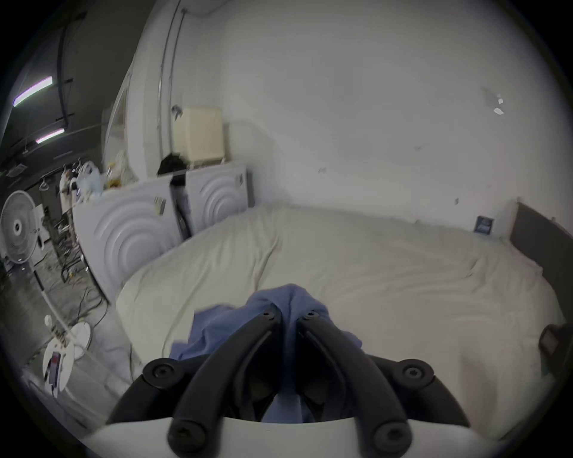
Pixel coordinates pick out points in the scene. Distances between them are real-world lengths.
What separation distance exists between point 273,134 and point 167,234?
103.7 centimetres

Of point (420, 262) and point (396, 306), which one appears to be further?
point (420, 262)

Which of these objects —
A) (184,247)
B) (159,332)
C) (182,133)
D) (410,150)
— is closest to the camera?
(159,332)

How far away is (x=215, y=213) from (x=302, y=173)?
68.6 cm

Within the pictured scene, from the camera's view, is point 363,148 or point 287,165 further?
point 287,165

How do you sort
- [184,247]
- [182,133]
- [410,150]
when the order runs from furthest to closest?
[182,133] → [410,150] → [184,247]

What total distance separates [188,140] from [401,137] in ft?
4.75

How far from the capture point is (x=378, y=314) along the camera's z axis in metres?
0.34

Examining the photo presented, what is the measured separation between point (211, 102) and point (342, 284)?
6.450 feet

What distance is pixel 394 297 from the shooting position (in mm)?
380

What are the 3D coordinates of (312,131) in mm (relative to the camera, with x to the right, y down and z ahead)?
(179, -691, 1059)

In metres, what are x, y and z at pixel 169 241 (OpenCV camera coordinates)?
(-0.651, 0.067, 0.795)

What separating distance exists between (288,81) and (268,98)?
213 millimetres

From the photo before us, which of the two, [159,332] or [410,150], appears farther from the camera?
[410,150]

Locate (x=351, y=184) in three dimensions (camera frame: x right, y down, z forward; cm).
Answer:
(43.6, -30.9, 107.6)

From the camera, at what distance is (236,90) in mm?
1164

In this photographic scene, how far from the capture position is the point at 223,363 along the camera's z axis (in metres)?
0.05

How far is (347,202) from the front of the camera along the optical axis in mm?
1134

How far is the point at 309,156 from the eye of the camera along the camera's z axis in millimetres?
1144

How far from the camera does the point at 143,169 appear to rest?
1177 millimetres

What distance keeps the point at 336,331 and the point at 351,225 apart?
82.4 cm

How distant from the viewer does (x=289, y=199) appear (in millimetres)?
1355

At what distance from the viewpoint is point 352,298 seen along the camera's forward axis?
1.313 ft
